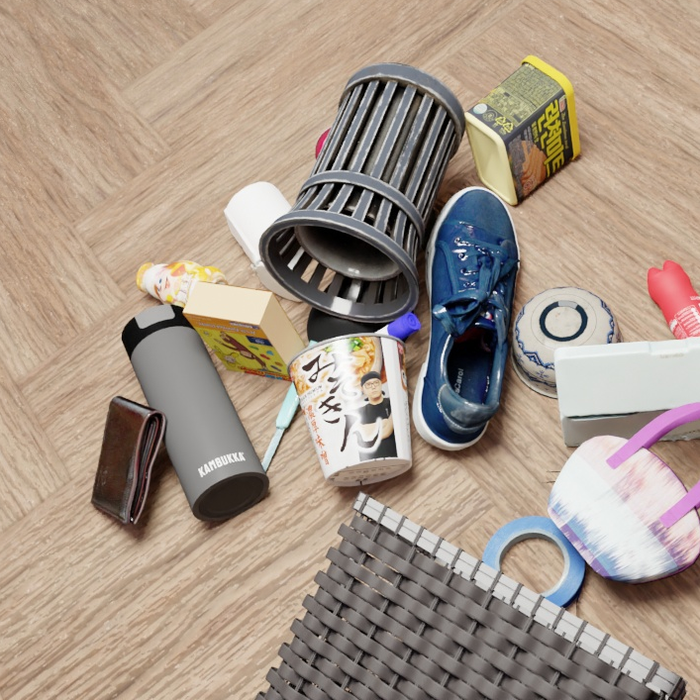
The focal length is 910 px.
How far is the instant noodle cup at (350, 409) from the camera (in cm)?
90.4
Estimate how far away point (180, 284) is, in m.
1.034
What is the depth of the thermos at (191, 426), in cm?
97.0
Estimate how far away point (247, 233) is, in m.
1.014
